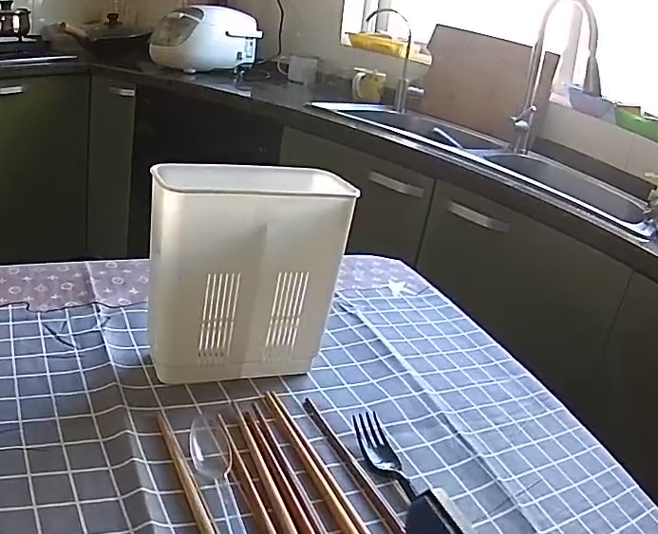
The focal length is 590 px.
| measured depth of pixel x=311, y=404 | 44.5 cm |
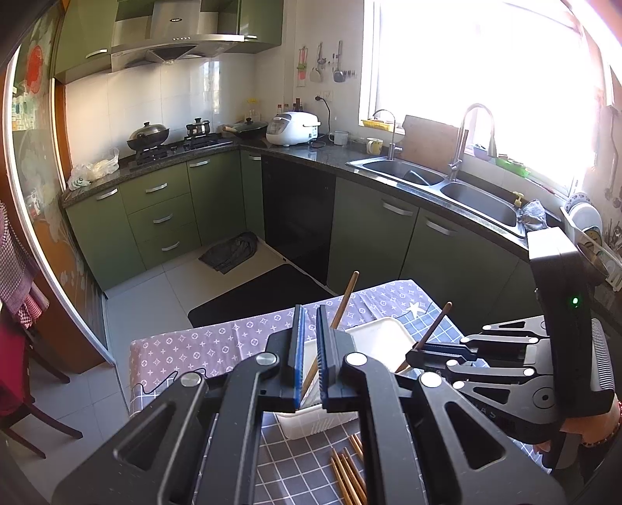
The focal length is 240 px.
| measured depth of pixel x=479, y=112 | 86.3 cm |
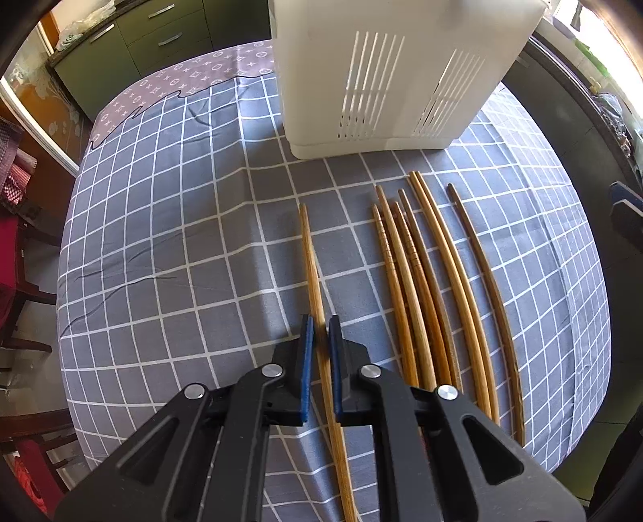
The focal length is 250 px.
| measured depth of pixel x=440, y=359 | 12.5 cm |
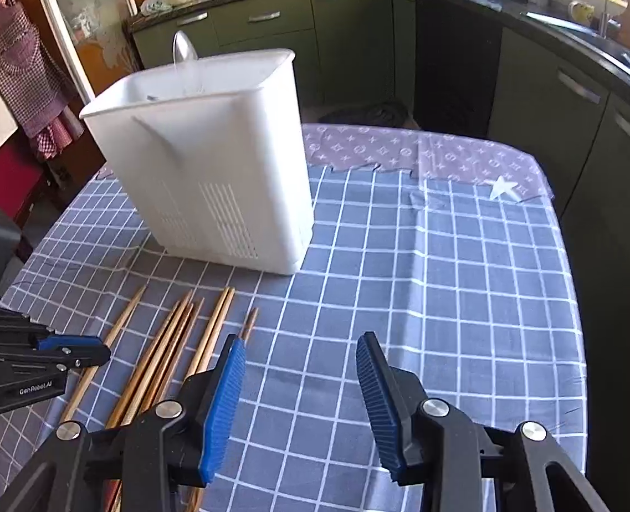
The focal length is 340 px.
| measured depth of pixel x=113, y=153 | 20.0 cm |
